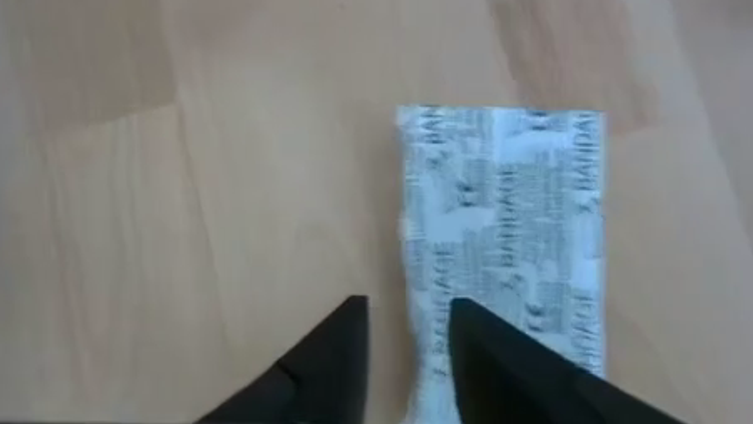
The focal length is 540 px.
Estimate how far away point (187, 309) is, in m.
0.15
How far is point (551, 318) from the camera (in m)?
0.14
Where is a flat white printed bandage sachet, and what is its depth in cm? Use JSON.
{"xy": [503, 246], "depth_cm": 14.3}
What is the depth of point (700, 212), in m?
0.14
